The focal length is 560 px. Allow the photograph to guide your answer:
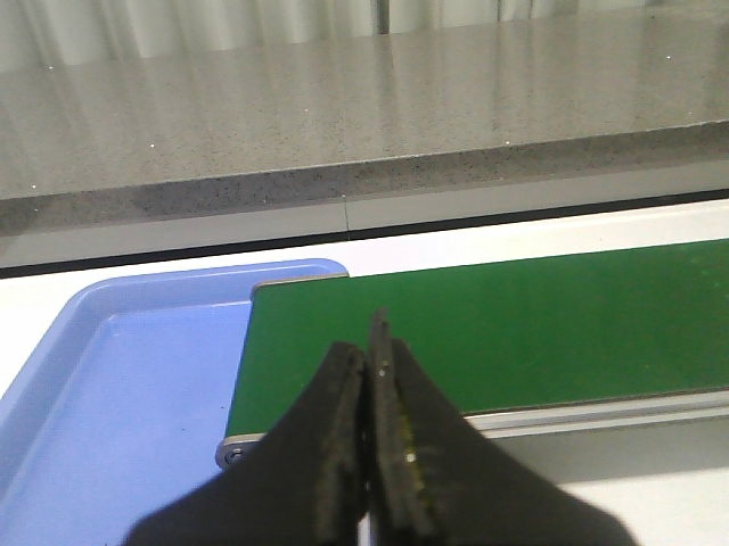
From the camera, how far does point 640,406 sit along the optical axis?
0.327m

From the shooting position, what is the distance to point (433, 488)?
63 mm

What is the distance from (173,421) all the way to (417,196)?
33.7 cm

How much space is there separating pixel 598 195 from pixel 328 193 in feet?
0.992

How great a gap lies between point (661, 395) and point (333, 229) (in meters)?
0.390

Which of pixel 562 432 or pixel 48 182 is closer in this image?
pixel 562 432

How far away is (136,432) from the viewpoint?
0.420 metres

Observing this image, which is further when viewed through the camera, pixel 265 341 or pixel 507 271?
pixel 507 271

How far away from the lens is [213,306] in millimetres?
547

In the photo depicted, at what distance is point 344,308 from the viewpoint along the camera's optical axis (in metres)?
0.422

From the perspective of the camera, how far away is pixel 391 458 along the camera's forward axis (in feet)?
0.283

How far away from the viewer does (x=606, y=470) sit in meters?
0.367

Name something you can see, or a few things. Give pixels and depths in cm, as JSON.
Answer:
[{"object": "blue tray", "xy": [125, 398], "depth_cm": 45.1}, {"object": "green conveyor belt", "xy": [501, 330], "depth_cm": 38.2}]

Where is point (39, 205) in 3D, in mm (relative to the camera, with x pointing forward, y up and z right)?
(592, 47, -340)

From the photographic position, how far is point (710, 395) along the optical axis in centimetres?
32.5

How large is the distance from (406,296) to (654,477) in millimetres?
199

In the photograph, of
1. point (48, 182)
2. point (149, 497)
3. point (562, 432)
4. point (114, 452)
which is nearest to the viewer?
point (562, 432)

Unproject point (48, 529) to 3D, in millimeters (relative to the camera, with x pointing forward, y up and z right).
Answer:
(356, -176, -199)
